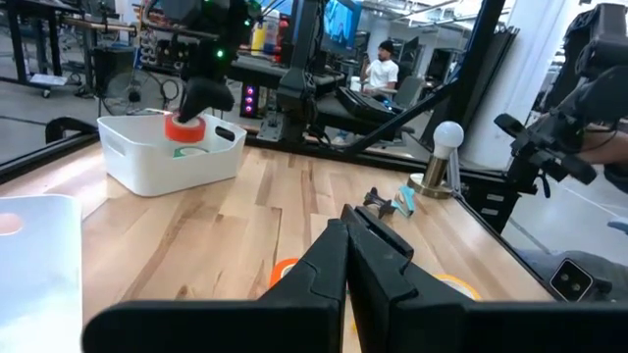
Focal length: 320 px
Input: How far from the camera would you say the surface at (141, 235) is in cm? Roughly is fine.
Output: 35
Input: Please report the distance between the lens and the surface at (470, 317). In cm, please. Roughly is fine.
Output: 4
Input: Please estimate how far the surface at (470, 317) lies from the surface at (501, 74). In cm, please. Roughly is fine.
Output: 419
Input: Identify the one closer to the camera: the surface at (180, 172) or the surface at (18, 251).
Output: surface at (18, 251)
